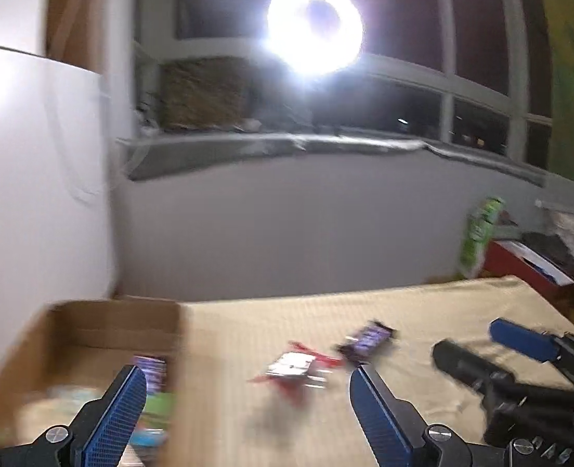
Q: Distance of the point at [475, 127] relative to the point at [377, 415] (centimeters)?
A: About 209.6 centimeters apart.
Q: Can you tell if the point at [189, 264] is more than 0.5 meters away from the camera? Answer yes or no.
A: Yes.
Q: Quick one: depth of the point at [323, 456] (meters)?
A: 0.200 meters or so.
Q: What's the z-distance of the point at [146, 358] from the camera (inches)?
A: 10.7 inches.
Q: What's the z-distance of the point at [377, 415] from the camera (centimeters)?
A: About 8.3 centimeters.
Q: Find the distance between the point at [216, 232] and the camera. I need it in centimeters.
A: I'd say 78.6 centimeters.
